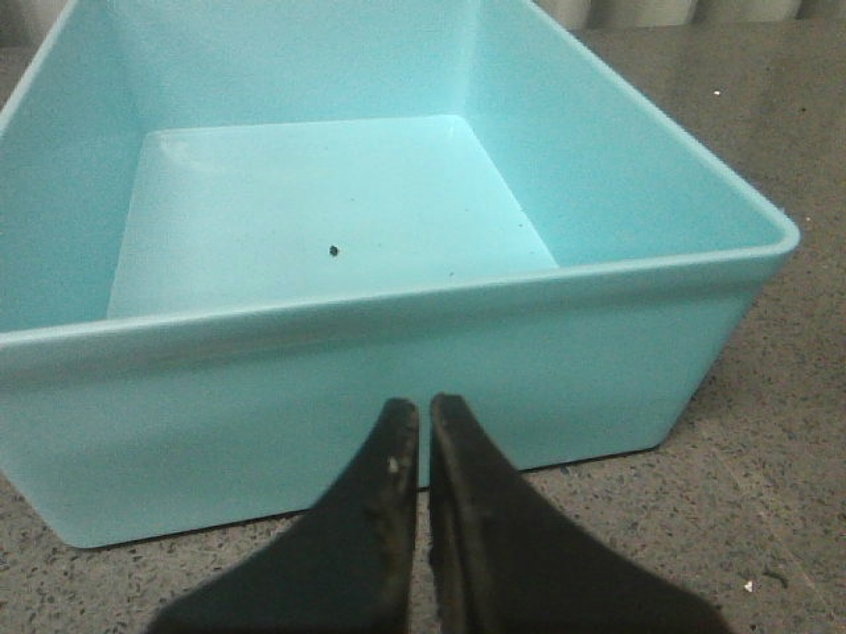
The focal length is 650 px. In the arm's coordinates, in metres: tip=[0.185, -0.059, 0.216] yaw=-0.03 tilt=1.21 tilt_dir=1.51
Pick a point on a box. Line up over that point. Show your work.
Box: at (286, 214)
Where the gripper would land: below the picture
Gap right in the picture ≈ -0.064 m
Gap up in the picture ≈ 0.229 m
Picture right, in the arm's axes = (cos(yaw), sin(yaw)) = (cos(-0.03), sin(-0.03)) = (1.000, -0.030)
Picture up, in the arm's axes = (-sin(yaw), cos(yaw)) = (0.030, 1.000)
Move = gap right × picture right + gap up × picture up = -0.064 × (1.000, -0.030) + 0.229 × (0.030, 1.000) = (-0.057, 0.231) m
Goal = tip + move = (0.185, -0.059) + (-0.057, 0.231) = (0.128, 0.172) m
Length of the move = √((-0.057)² + 0.231²) = 0.238 m
Already lined up (within 0.02 m)? 0.238 ≥ 0.02, so no
